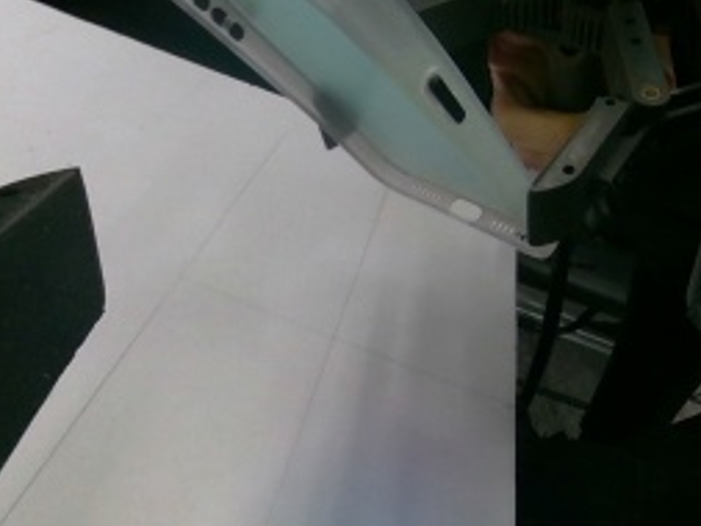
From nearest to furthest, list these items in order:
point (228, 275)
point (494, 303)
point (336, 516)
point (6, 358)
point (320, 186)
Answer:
point (6, 358) → point (336, 516) → point (228, 275) → point (494, 303) → point (320, 186)

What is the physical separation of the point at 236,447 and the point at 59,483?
0.236 ft

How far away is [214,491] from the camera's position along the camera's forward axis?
255mm

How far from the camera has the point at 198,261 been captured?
0.350 m

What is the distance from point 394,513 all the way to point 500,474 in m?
0.063

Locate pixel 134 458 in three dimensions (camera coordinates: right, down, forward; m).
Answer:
(-0.091, 0.082, 0.256)

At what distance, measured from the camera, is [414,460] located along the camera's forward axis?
11.56 inches

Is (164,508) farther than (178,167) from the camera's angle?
No

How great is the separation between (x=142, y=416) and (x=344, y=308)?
0.131 m

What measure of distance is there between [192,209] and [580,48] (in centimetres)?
25.8

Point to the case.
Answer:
(325,34)

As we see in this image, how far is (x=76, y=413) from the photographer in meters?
0.262

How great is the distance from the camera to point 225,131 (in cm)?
46.1

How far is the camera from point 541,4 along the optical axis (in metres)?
0.203

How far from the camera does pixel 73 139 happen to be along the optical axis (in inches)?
15.77

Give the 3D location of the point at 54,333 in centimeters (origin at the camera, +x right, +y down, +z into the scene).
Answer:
(-3.9, 0.9, 7.9)

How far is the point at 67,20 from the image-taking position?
522 mm

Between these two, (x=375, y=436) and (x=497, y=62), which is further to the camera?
(x=375, y=436)
